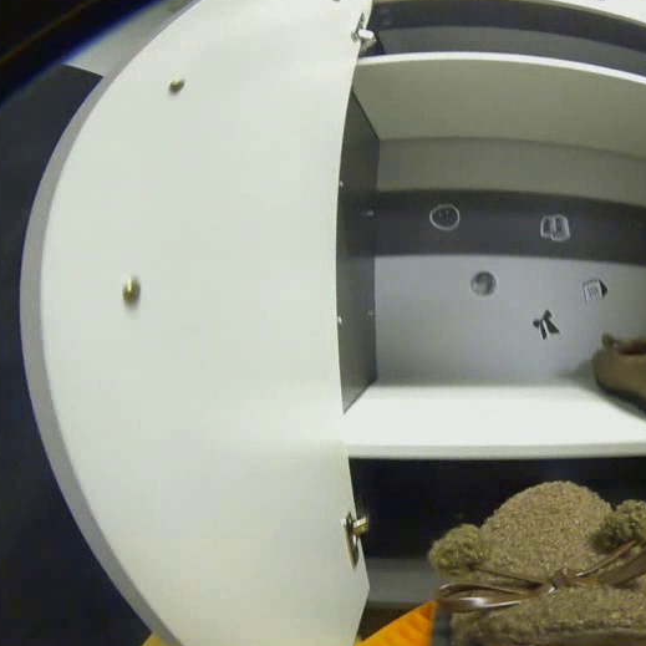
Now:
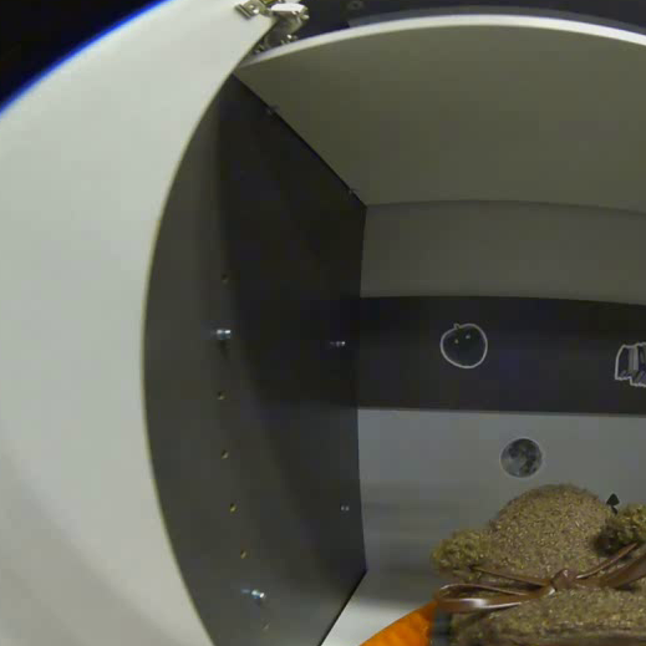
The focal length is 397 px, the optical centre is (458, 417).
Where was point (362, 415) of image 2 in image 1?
[378, 260]
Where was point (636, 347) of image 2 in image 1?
[554, 218]
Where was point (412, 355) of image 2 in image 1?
[411, 223]
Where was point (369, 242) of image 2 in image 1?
[382, 157]
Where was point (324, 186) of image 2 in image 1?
[366, 122]
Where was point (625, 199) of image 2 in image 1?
[547, 132]
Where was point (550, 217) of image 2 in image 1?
[499, 143]
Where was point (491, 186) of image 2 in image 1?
[462, 125]
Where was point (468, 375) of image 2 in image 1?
[447, 234]
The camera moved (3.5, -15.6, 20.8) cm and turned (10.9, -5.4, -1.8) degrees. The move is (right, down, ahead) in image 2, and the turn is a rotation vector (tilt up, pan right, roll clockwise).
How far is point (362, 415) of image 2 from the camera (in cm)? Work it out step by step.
Same point in image 1: (378, 260)
Lens distortion: too large to triangulate
Estimated depth ≈ 38.2 cm
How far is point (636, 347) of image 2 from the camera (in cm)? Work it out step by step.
Same point in image 1: (554, 218)
Lens distortion: too large to triangulate
Estimated depth ≈ 34.6 cm
